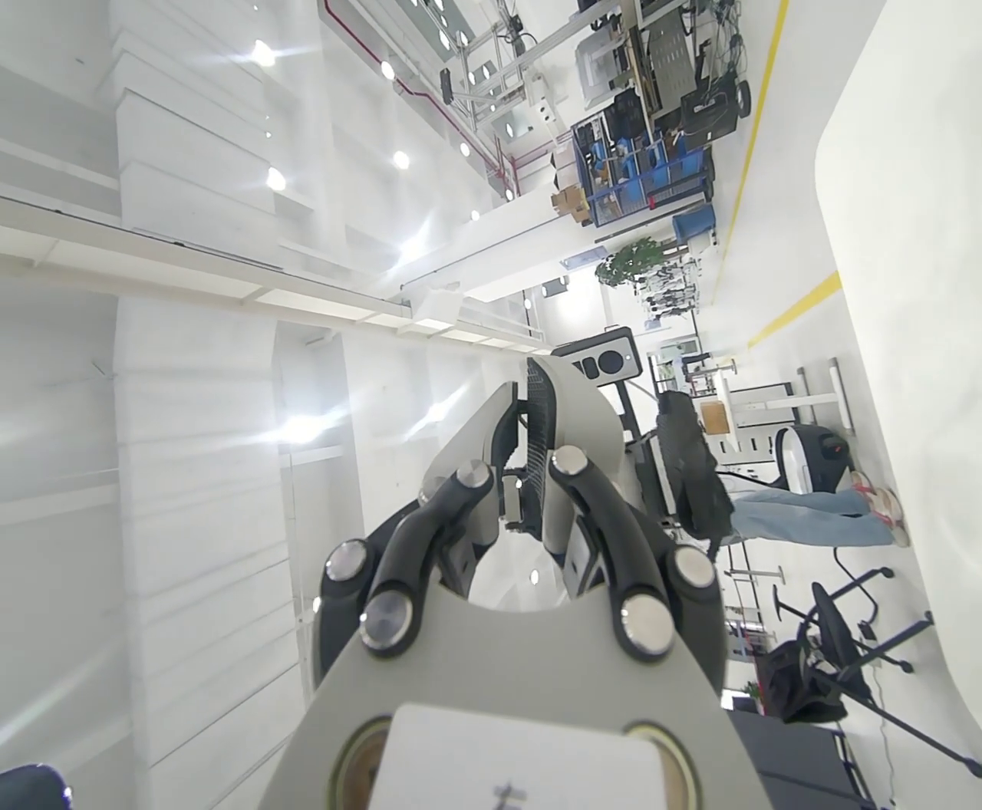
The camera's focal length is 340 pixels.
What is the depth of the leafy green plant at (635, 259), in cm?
532.3
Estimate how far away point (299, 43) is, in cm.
431.6
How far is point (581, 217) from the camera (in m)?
5.129
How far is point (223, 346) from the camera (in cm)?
395.4
